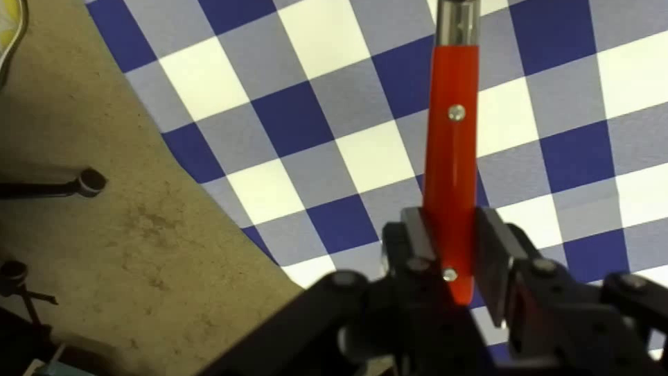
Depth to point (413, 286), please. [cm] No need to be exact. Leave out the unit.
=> 12
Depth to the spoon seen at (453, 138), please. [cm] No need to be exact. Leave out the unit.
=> 15
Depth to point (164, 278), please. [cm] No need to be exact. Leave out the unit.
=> 140
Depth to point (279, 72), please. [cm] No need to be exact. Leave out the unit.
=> 31
